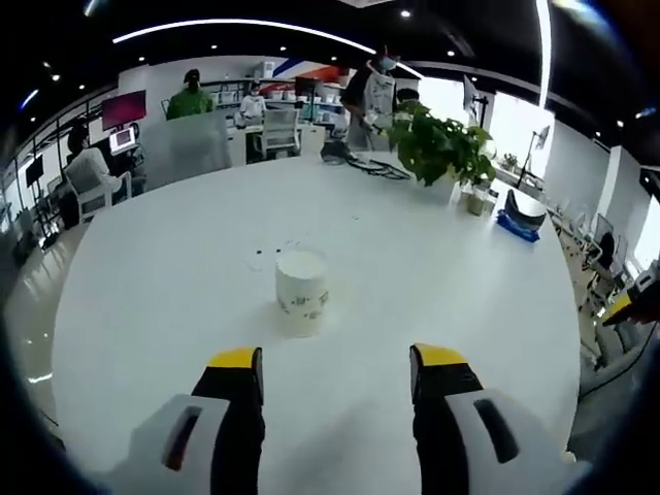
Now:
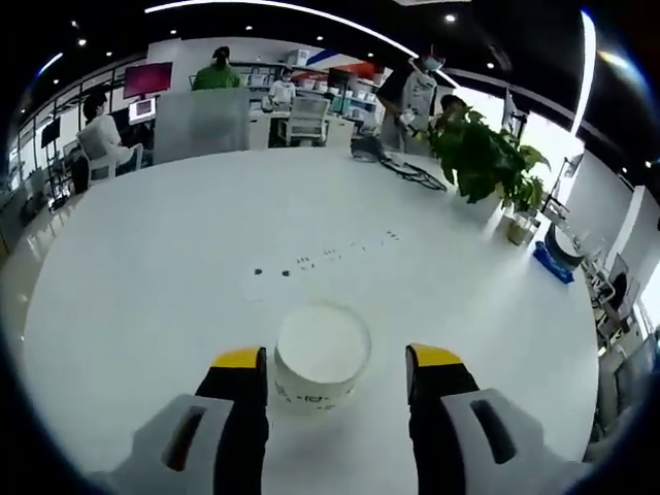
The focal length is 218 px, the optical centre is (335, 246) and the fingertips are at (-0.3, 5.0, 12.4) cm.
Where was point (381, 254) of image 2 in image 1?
[356, 243]
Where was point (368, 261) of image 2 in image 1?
[346, 251]
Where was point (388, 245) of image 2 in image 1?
[362, 235]
